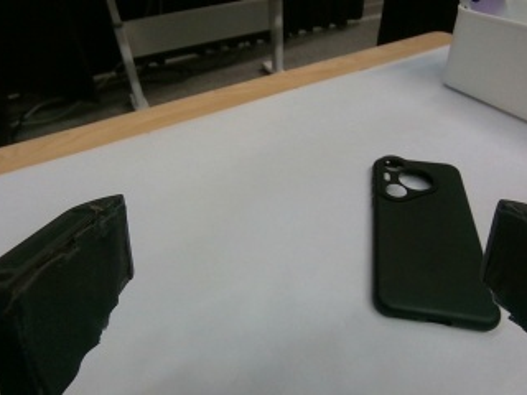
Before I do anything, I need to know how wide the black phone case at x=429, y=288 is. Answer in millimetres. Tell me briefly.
76mm

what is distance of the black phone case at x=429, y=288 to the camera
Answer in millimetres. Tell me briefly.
Looks like 234mm.

